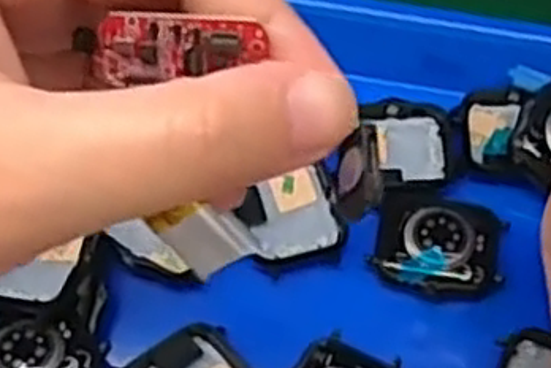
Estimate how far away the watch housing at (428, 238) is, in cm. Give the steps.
Opposite edges: (373, 246), (500, 246)
Actual size: about 4.4 cm
Size in the image = 500 - 373 = 127 px
Focal length: about 1010 px
Distance = focal length * actual size / size in the image = 1010 * 4.4 / 127 = 35.0 cm
